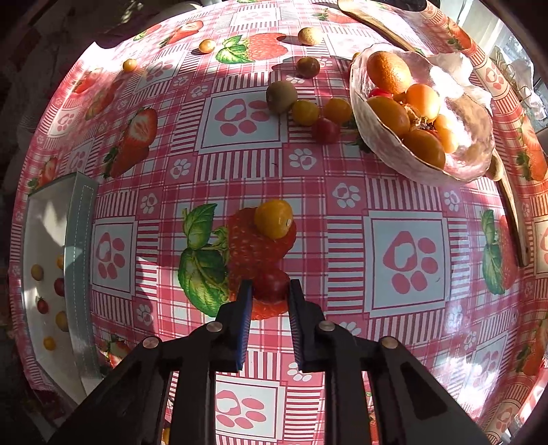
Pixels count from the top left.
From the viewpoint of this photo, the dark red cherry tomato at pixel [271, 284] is 118 millimetres away.
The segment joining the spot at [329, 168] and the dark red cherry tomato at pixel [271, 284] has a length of 91 millimetres.
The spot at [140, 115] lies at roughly 181 millimetres from the camera.
